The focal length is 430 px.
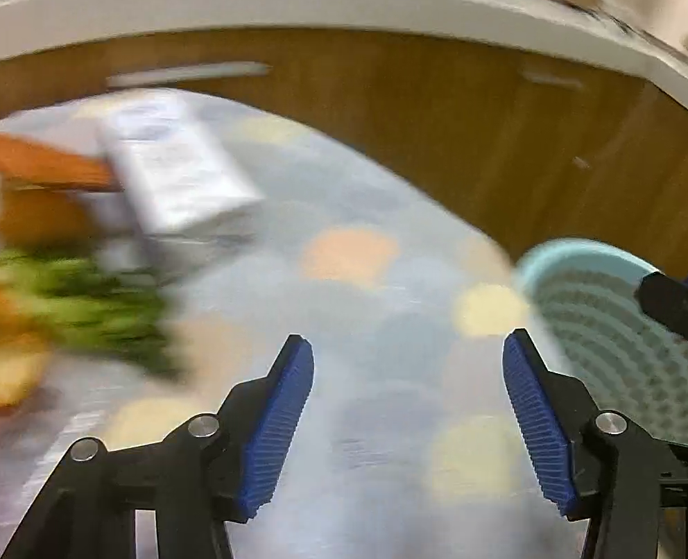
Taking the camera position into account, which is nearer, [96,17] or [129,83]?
[96,17]

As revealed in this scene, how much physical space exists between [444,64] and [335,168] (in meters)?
0.261

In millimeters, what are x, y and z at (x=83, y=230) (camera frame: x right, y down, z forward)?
(-148, -23, 207)

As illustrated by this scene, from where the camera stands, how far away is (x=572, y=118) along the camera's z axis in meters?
0.614

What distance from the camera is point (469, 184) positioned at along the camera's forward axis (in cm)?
65.0

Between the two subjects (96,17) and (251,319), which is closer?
(251,319)

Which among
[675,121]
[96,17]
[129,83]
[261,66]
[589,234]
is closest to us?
[96,17]

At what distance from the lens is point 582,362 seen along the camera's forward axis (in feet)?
1.568

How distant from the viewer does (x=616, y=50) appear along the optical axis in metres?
0.502

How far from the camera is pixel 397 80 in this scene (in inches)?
17.73

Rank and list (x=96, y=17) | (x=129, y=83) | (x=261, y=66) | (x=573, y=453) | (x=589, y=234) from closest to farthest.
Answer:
(x=573, y=453) < (x=96, y=17) < (x=129, y=83) < (x=261, y=66) < (x=589, y=234)

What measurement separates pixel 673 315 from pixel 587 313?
0.358 m

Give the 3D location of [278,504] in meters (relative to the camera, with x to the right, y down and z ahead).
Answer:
(-0.030, 0.095, 0.161)

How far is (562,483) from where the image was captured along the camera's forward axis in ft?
0.215

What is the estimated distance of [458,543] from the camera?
158 millimetres

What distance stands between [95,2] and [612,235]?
924 mm

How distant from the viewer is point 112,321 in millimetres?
175

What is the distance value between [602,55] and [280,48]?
0.493m

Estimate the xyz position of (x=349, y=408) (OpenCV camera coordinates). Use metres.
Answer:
(0.002, 0.060, 0.194)

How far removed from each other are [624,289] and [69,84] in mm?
609

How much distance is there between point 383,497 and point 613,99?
0.762 metres

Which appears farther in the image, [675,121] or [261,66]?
[675,121]

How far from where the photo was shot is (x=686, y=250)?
594 millimetres
